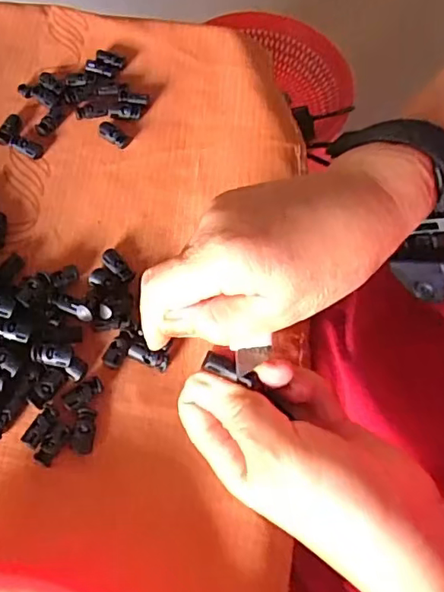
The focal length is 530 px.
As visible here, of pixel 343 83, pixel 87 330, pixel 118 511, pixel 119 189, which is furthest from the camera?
pixel 343 83

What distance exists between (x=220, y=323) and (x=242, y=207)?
0.195ft

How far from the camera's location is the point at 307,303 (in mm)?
263

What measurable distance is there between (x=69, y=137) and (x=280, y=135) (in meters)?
0.171

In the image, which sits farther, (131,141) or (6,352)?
(131,141)

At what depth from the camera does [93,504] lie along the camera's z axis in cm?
32.0

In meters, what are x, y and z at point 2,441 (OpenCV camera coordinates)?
(-0.142, 0.091, 0.327)

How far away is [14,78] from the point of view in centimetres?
41.9

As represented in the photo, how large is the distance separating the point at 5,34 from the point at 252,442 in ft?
1.330

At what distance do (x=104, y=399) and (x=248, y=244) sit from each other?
159 millimetres

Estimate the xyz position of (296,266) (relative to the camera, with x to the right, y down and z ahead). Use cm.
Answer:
(3.1, -1.6, 25.3)

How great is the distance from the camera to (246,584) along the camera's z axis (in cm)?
32.3

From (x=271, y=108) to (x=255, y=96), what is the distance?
0.059 feet

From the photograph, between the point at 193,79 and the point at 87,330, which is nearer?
the point at 87,330

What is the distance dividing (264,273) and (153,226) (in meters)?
0.165

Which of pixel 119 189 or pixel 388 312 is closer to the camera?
pixel 388 312

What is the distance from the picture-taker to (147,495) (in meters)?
0.327

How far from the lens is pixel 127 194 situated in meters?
0.402

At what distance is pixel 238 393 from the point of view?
0.279 meters

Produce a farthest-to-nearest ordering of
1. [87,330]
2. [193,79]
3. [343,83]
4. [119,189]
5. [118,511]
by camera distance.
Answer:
[343,83] → [193,79] → [119,189] → [87,330] → [118,511]

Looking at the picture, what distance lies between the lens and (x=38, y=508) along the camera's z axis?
12.41 inches

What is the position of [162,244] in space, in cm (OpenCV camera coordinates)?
(-4.8, -4.1, 39.2)

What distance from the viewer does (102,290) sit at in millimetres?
359
